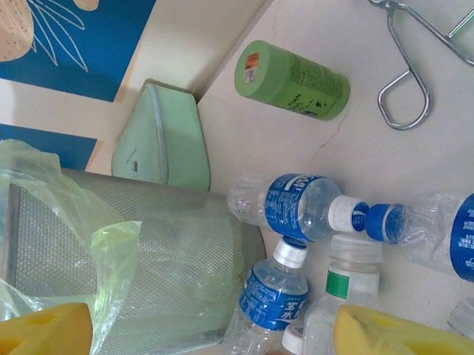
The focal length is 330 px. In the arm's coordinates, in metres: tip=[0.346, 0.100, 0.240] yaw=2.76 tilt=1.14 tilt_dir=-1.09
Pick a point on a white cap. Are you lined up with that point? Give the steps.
White cap: pixel (291, 251)
Spot straight below the gripper: right of the image
Gap right in the image: about -0.156 m
Gap up in the image: about 0.024 m
Image right, in the arm's axes = (cos(yaw), sin(yaw)) = (cos(2.76), sin(2.76)) = (-0.928, 0.372)
Image up, in the arm's axes = (-sin(yaw), cos(yaw)) = (-0.372, -0.928)
Move = gap right * image right + gap up * image up = -0.156 * (-0.928, 0.372) + 0.024 * (-0.372, -0.928) = (0.136, -0.080) m
Target = tip + move = (0.346, 0.100) + (0.136, -0.080) = (0.482, 0.020) m
Distance to move = sqrt(0.136^2 + (-0.080)^2) = 0.158 m
Lined up (within 0.02 m)? 0.158 >= 0.02, so no
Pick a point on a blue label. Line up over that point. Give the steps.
Blue label: pixel (465, 230)
Spot straight below the gripper: right of the image
Gap right in the image: about -0.004 m
Gap up in the image: about 0.033 m
Image right, in the arm's axes = (cos(yaw), sin(yaw)) = (cos(2.76), sin(2.76)) = (-0.928, 0.372)
Image up, in the arm's axes = (-sin(yaw), cos(yaw)) = (-0.372, -0.928)
Move = gap right * image right + gap up * image up = -0.004 * (-0.928, 0.372) + 0.033 * (-0.372, -0.928) = (-0.009, -0.032) m
Target = tip + move = (0.346, 0.100) + (-0.009, -0.032) = (0.337, 0.068) m
Distance to move = sqrt((-0.009)^2 + (-0.032)^2) = 0.033 m
Lined up before the move (within 0.02 m)? 0.033 >= 0.02, so no
